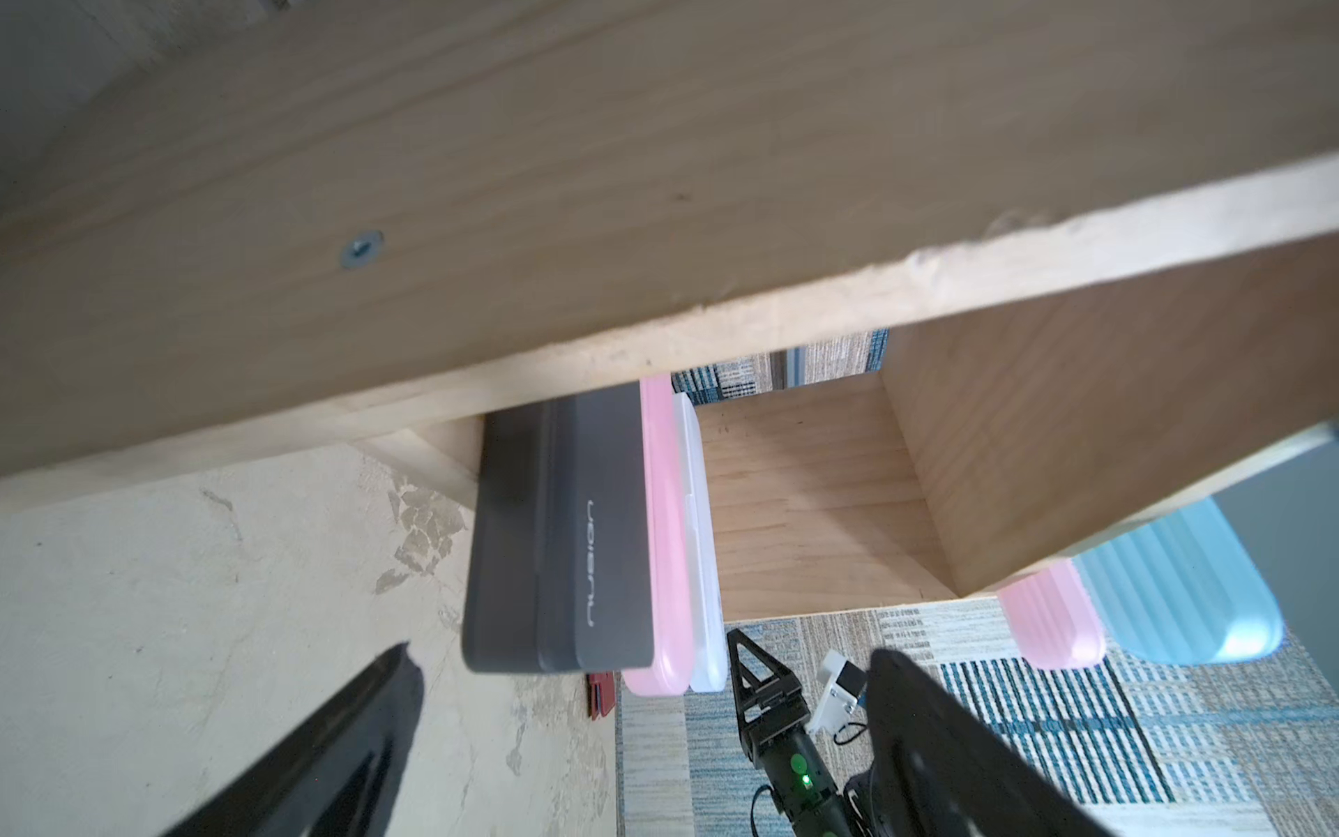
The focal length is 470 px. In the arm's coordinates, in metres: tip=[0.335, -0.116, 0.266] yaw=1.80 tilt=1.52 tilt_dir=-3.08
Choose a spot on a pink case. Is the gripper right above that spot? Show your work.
Pink case: at (1057, 632)
Spot straight below the gripper: (579, 682)
Gap right in the picture ≈ 0.222 m
Gap up in the picture ≈ 0.095 m
Picture right, in the arm's axes = (cos(yaw), sin(yaw)) = (cos(1.80), sin(1.80)) = (-0.227, 0.974)
Picture up, in the arm's axes = (-sin(yaw), cos(yaw)) = (-0.974, -0.227)
Move = gap right * picture right + gap up * picture up = 0.222 * (-0.227, 0.974) + 0.095 * (-0.974, -0.227) = (-0.143, 0.195) m
Goal = tip + move = (0.335, -0.116) + (-0.143, 0.195) = (0.192, 0.079) m
Length of the move = sqrt((-0.143)^2 + 0.195^2) = 0.242 m
Lined up (within 0.02 m)? 0.242 >= 0.02, so no
